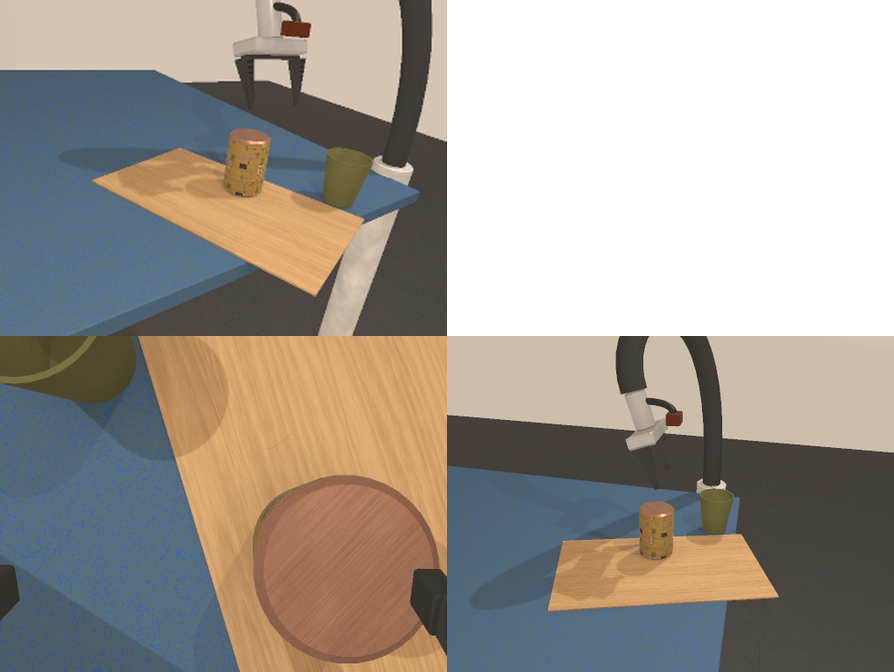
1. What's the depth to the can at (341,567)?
166 millimeters
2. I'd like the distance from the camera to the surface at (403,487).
272 millimeters
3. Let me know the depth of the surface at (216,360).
280 millimeters
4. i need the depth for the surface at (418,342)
271 millimeters
